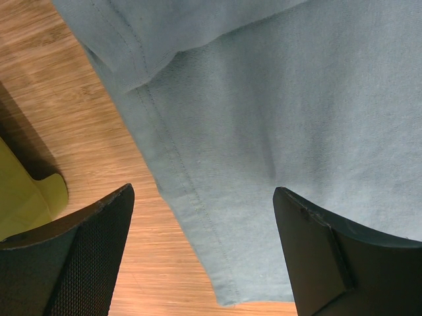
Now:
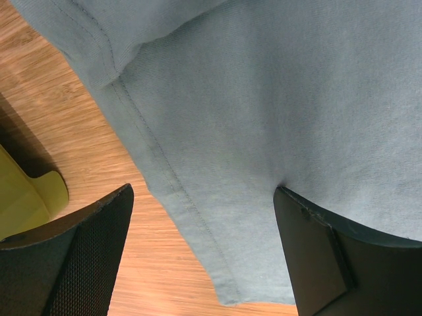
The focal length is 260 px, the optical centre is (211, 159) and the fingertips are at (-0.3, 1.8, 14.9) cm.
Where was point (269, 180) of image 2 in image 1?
[280, 182]
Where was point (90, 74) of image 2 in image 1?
[117, 77]
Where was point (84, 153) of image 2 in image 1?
[92, 156]
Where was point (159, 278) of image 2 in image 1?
[155, 282]
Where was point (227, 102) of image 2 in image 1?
[250, 109]
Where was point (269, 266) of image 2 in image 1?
[270, 265]
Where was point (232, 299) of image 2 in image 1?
[231, 299]
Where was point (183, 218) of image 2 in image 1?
[191, 220]
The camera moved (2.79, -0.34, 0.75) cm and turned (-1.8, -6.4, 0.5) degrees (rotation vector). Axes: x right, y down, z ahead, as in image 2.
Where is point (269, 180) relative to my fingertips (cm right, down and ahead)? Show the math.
Same point in image 1: (280, 182)
Lens distortion: small
Without the rotation = (280, 182) rotated by (1.8, 6.4, -0.5) degrees = (312, 174)
Disparity in x = 312 − 269 = 43 px
Pixels from centre = 312 − 211 = 101 px
Depth = (focal length × move right − pixels from centre × move ahead) ÷ disparity = (260 × 2.79 − 101 × 0.75) ÷ 43 = (725.4 − 75.75) ÷ 43 = 649.65 ÷ 43 = 15.1 cm
Right of the camera = (x − centre x) × depth ÷ focal length = (269 − 211) × 15.1 ÷ 260 = 3.4 cm
Down from the camera = (y − centre y) × depth ÷ focal length = (180 − 159) × 15.1 ÷ 260 = 1.2 cm
From the fingertips = (right, down, depth) − fingertips = (3.4, 1.2, 15.1) − (-0.3, 1.8, 14.9) = (3.7, -0.6, 0.2) cm
Would closing now pinch that exact spot? maybe
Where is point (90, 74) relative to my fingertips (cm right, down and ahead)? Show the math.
Same point in image 1: (117, 77)
Lens distortion: small
Without the rotation = (117, 77) rotated by (1.8, 6.4, -0.5) degrees = (147, 72)
Disparity in x = 147 − 90 = 57 px
Pixels from centre = 147 − 211 = -64 px
Depth = (focal length × move right − pixels from centre × move ahead) ÷ disparity = (260 × 2.79 − (-64) × 0.75) ÷ 57 = (725.4 − (-48)) ÷ 57 = 773.4 ÷ 57 = 13.6 cm
Right of the camera = (x − centre x) × depth ÷ focal length = (90 − 211) × 13.6 ÷ 260 = -6.3 cm
Down from the camera = (y − centre y) × depth ÷ focal length = (74 − 159) × 13.6 ÷ 260 = -4.4 cm
From the fingertips = (right, down, depth) − fingertips = (-6.3, -4.4, 13.6) − (-0.3, 1.8, 14.9) = (-6.0, -6.2, -1.3) cm
Would closing now pinch that exact spot? no
